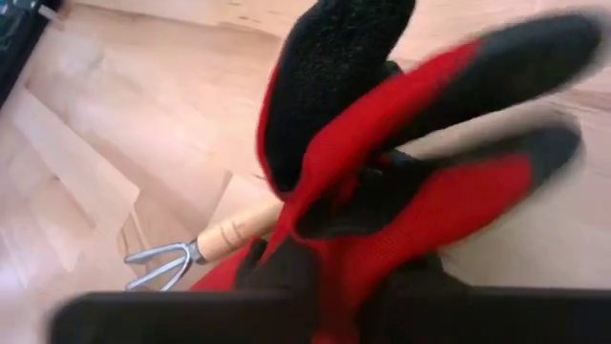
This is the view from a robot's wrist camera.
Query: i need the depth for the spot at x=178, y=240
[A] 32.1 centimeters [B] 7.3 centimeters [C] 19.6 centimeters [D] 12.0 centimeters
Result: C
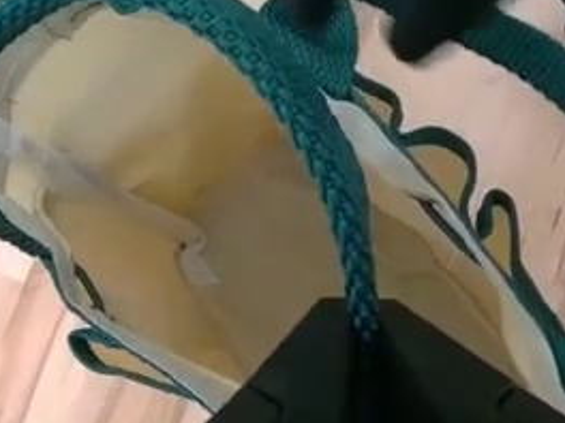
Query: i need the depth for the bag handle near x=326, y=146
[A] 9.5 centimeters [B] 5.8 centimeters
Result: A
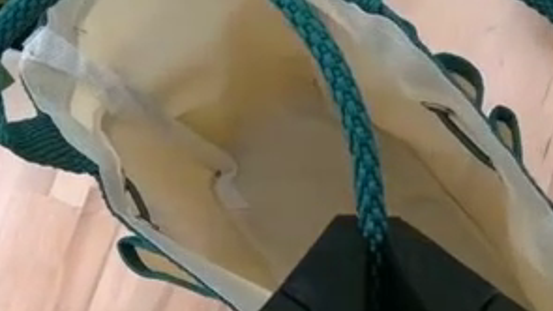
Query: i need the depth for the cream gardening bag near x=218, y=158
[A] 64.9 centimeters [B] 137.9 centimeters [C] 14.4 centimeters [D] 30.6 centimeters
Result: C
